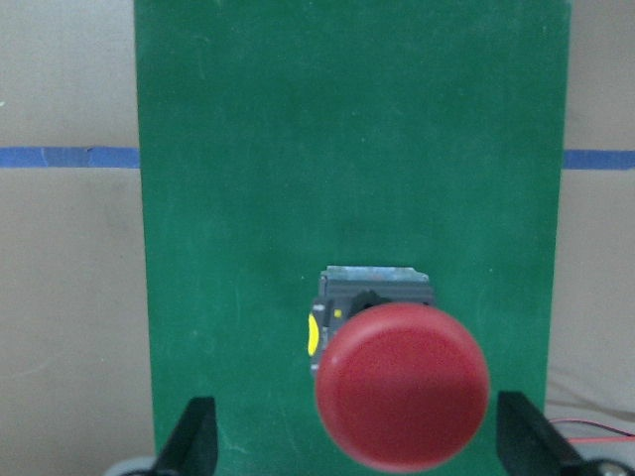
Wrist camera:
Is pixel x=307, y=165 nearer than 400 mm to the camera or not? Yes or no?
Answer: Yes.
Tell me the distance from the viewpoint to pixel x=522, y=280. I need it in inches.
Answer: 6.7 in.
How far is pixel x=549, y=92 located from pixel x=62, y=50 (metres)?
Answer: 0.218 m.
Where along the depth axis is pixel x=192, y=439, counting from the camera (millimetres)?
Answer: 120 mm.
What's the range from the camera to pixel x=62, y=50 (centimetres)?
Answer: 22.3 cm.
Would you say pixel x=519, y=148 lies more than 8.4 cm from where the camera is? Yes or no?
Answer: Yes.
